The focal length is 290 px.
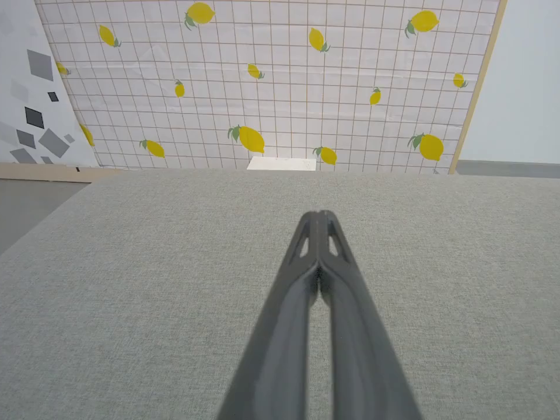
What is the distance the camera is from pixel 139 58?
2.770 feet

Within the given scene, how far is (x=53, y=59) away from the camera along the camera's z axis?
34.54 inches

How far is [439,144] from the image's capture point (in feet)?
2.845

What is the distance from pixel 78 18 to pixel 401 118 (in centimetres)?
97.0

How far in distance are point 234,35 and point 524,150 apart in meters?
1.143

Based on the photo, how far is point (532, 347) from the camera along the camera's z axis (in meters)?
0.197

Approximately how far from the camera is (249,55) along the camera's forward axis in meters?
0.798

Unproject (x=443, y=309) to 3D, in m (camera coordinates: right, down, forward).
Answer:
(0.138, 0.084, 0.229)

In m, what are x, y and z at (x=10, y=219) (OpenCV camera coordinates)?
(-0.926, 0.031, 1.029)

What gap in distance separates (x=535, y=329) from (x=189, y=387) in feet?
0.884

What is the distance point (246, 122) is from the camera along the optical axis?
92.0 cm

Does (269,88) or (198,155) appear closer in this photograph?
(269,88)

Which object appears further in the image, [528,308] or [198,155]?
[198,155]

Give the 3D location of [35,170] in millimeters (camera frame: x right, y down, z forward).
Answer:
(-960, -156, 1170)

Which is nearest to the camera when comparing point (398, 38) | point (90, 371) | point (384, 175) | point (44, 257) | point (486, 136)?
point (90, 371)

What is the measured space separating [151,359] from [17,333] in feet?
0.409

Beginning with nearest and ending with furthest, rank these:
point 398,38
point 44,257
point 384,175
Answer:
point 44,257 < point 384,175 < point 398,38

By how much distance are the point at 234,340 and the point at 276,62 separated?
77.7 centimetres

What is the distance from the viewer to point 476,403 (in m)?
0.175

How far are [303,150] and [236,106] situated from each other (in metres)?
0.255

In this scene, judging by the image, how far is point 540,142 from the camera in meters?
0.976

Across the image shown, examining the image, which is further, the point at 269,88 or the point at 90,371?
the point at 269,88

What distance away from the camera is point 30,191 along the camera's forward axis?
3.843 feet
